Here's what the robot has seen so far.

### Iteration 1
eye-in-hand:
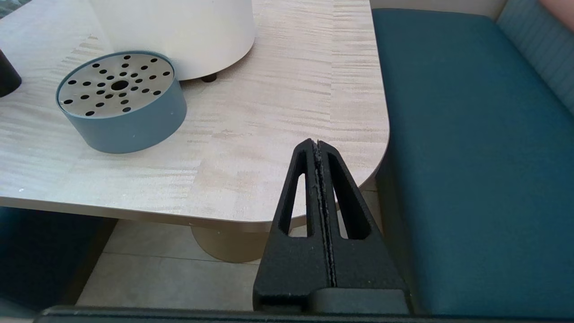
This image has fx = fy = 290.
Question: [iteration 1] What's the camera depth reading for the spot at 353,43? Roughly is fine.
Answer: about 451 millimeters


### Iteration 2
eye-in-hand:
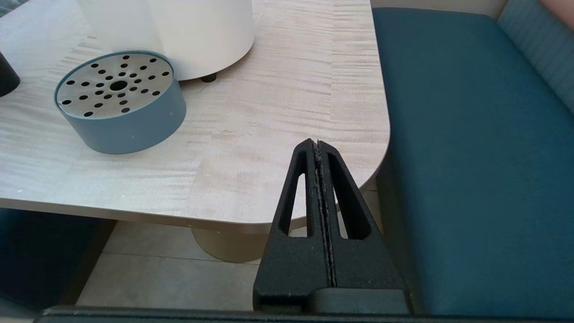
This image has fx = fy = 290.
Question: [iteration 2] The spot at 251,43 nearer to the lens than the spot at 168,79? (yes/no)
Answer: no


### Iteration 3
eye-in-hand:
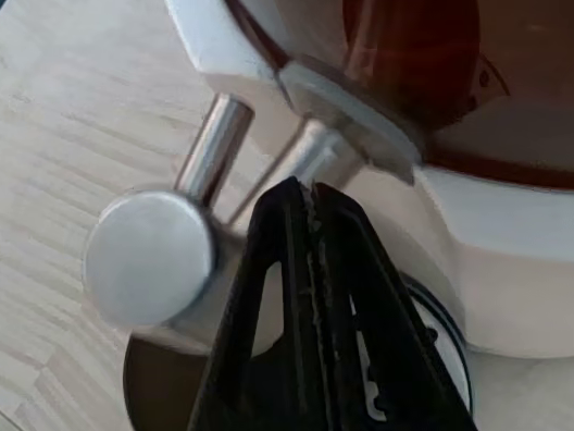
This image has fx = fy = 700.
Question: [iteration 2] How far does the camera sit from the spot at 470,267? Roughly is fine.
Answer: about 537 millimeters

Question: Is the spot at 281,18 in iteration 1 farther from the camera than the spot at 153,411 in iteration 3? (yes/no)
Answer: yes

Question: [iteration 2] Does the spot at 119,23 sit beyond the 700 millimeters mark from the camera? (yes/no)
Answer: no

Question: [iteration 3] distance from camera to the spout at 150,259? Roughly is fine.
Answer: about 115 millimeters

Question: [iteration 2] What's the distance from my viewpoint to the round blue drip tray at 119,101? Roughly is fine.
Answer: about 289 millimeters

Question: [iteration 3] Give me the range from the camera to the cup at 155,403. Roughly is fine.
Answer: about 220 millimeters

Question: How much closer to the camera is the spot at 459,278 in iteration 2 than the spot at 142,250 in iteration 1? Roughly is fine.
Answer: 507 millimeters

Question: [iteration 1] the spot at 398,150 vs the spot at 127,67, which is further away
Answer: the spot at 398,150

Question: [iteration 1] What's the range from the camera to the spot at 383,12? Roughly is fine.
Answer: about 1196 millimeters

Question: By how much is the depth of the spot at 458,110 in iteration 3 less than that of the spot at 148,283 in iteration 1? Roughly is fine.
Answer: 843 millimeters

